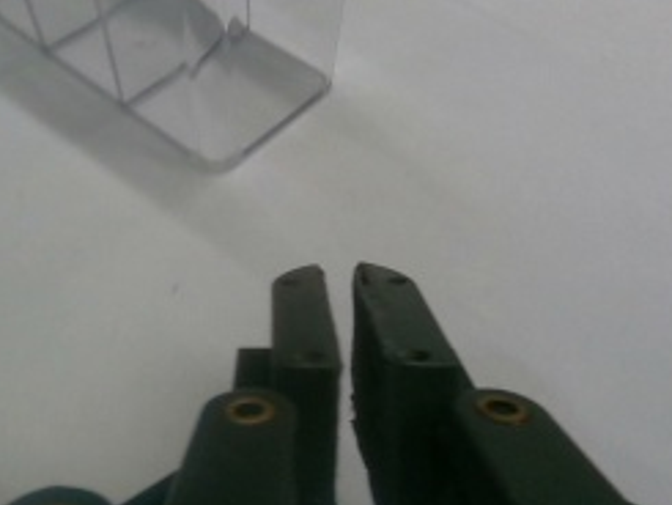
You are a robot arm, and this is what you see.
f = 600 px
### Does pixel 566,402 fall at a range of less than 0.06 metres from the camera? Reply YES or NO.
NO

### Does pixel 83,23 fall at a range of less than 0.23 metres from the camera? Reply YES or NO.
YES

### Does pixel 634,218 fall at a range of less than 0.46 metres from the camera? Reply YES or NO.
YES

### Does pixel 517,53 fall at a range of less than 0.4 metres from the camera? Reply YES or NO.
YES

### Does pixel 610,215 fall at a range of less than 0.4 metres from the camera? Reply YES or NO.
YES

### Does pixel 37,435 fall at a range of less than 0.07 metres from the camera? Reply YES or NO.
NO

